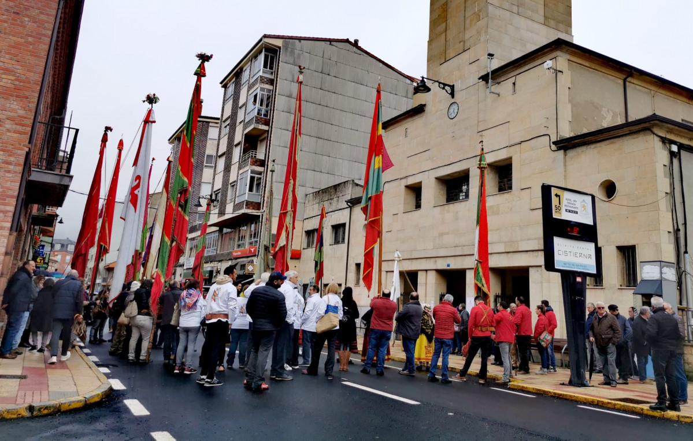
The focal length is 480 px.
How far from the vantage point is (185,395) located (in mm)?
7254

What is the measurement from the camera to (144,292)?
10.6 m

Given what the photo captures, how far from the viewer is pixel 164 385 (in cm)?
802

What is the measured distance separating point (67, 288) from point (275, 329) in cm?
494

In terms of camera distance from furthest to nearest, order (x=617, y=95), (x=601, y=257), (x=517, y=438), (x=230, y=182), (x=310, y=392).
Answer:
(x=230, y=182) → (x=617, y=95) → (x=601, y=257) → (x=310, y=392) → (x=517, y=438)

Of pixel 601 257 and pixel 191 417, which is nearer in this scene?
pixel 191 417

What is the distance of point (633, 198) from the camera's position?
14102 millimetres

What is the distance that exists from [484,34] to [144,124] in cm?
1405

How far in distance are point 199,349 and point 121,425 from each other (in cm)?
885

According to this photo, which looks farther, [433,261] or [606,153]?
[433,261]

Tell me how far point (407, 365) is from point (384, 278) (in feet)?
40.3

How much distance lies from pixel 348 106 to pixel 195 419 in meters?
34.1

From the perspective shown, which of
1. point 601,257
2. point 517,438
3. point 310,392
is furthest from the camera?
point 601,257

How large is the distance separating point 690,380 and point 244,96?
34.6m

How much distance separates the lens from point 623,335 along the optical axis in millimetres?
11906

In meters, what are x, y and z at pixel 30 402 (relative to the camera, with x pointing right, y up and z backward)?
(-3.82, -2.20, -5.86)

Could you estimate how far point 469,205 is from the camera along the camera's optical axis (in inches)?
763

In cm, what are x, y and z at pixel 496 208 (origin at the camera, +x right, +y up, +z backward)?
(565, 45, -1819)

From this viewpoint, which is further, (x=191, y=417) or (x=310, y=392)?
(x=310, y=392)

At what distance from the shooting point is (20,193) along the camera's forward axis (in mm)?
10586

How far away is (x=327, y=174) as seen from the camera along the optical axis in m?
36.1

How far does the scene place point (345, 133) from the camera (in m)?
37.4

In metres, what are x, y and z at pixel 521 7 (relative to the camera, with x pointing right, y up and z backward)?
(7.57, 9.26, -20.98)
